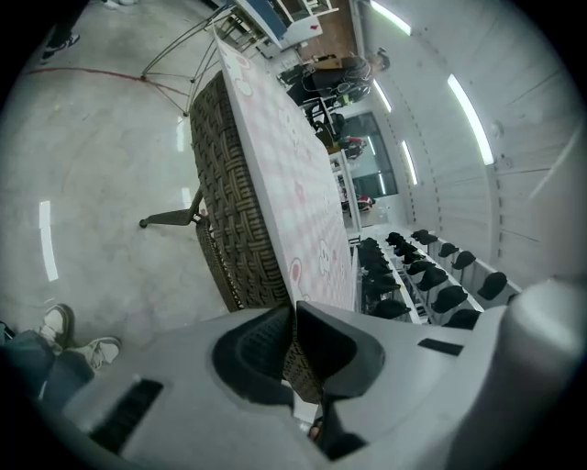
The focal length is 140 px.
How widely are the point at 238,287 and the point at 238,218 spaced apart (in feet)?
0.180

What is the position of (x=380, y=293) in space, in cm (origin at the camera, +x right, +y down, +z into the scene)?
(63.1, 42.4, 85.6)

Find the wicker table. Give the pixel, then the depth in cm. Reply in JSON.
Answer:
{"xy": [225, 201], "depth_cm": 9.2}

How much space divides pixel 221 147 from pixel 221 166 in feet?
0.047

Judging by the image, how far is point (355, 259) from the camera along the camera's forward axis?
166.8cm

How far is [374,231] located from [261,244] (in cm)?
500.5

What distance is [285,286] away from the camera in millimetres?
98

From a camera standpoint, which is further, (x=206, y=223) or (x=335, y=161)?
(x=335, y=161)

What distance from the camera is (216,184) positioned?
0.091 m

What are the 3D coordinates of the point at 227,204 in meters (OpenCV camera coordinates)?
(-0.047, -0.022, 0.092)

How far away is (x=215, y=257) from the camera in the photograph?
25.8 centimetres

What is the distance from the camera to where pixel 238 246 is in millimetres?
96

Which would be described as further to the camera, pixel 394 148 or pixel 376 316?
pixel 394 148

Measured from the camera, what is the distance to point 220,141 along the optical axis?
0.082m

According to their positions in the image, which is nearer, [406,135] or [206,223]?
[206,223]

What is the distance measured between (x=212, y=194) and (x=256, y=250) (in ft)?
0.179

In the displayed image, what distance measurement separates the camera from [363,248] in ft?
5.879

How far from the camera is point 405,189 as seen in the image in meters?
3.811
